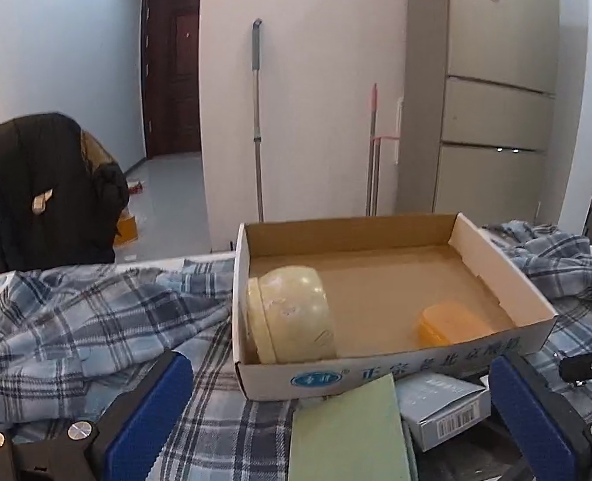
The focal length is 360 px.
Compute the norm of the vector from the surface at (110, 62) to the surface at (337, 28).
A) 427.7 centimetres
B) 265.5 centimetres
B
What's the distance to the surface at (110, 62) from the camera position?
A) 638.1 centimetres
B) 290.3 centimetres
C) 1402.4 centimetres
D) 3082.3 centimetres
B
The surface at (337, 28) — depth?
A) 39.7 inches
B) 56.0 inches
B
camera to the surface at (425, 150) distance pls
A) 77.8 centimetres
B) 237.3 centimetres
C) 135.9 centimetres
C
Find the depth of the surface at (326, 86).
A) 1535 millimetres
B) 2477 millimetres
A
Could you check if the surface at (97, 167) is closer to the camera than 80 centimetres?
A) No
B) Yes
A
